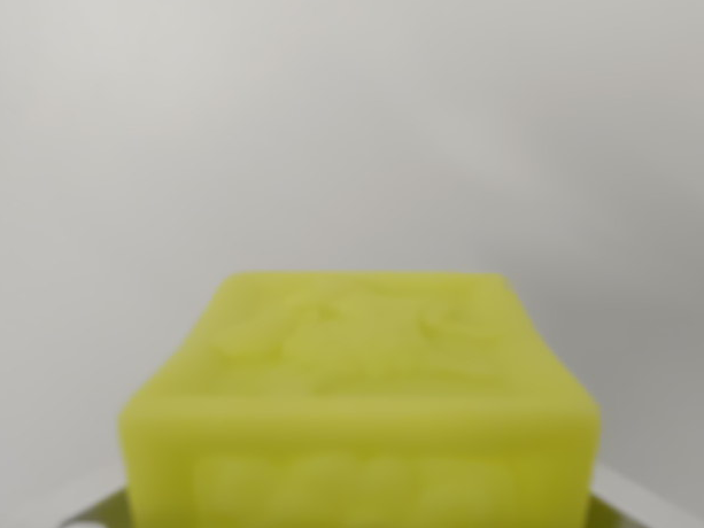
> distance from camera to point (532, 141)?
Maybe 24.8 centimeters.
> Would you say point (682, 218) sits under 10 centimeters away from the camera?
No.
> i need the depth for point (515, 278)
26.4 centimeters from the camera.
